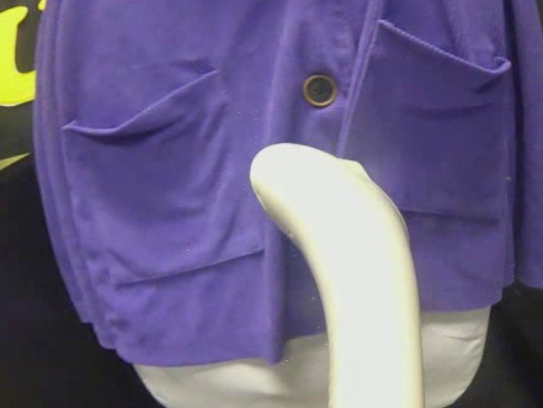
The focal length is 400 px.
- So is the spot at pixel (488, 95) further from the camera than 0.6 metres, would you say? (yes/no)
- no
- Tell me the distance from the viewpoint to the spot at pixel (134, 280). Measure in meters.
- 0.301 metres
- the depth at the spot at pixel (276, 63) in meters?
- 0.250 metres
- What is the depth value of the spot at pixel (365, 62) in meters?
- 0.230 metres
- From the camera, how far is the purple buttoned fabric jacket at (192, 132) in meters?
- 0.278 metres
